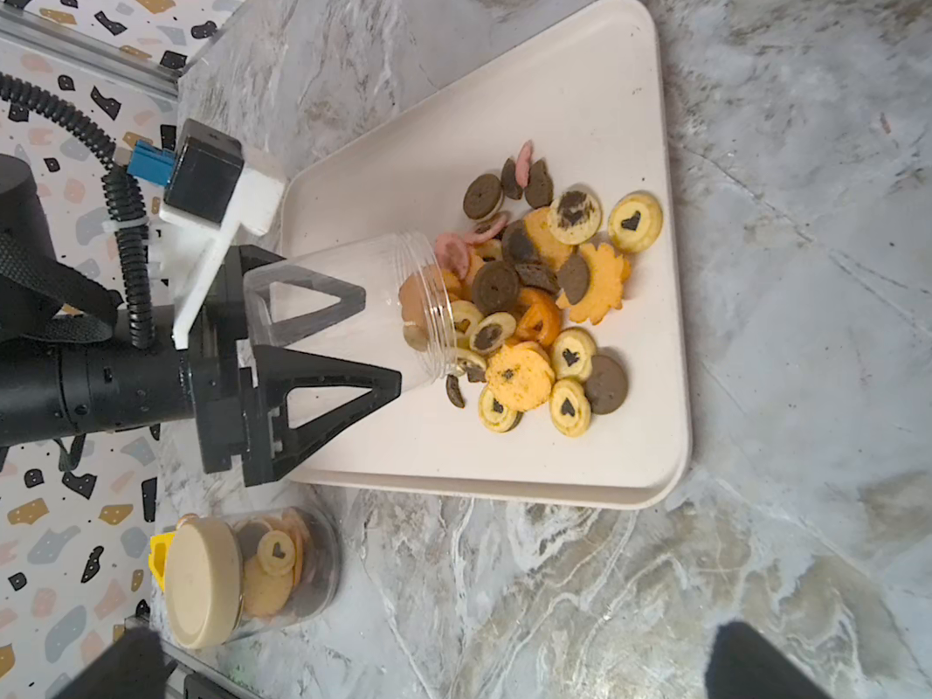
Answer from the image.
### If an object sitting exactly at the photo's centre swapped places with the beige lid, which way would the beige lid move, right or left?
right

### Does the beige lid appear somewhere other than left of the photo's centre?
no

